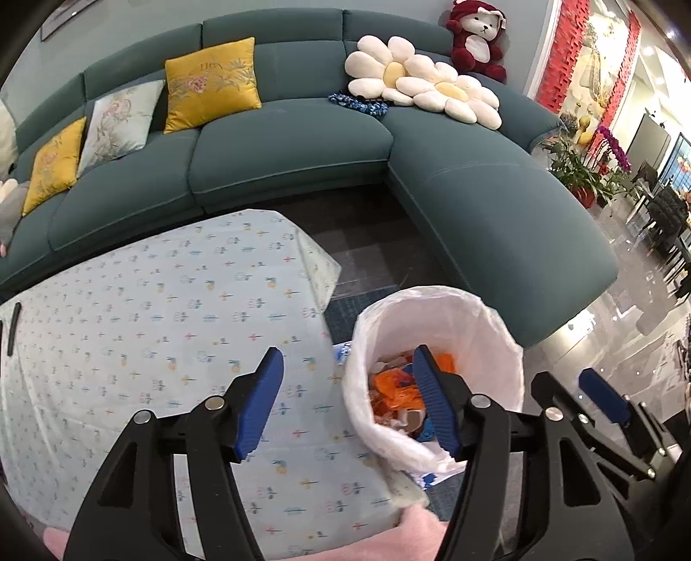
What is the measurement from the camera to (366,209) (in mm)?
1156

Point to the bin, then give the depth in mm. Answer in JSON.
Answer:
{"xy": [510, 345], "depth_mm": 323}

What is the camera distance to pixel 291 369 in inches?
12.22

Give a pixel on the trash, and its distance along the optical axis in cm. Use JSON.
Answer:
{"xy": [395, 389], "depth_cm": 43.6}

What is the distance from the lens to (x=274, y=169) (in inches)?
29.81

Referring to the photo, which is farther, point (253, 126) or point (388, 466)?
point (253, 126)

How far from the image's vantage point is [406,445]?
236 millimetres

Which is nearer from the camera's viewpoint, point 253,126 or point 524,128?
point 253,126

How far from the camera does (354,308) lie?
86.5cm

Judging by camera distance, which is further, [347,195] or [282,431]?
[347,195]

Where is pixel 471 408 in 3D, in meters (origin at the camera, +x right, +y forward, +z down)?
(0.041, 0.073, 0.042)

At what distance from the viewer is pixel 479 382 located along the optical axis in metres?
0.378

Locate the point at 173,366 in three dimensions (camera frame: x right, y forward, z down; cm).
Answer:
(-23.3, 29.1, 11.7)

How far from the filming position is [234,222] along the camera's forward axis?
0.451 metres

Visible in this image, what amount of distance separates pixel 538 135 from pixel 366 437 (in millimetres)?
1451

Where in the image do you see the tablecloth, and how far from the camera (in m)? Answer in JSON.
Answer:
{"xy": [151, 328], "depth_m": 0.317}

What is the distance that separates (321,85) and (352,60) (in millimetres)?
201

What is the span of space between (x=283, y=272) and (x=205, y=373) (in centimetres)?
18.7

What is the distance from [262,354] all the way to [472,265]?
19.42 inches

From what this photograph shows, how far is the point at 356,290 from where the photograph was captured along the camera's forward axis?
2.977 feet
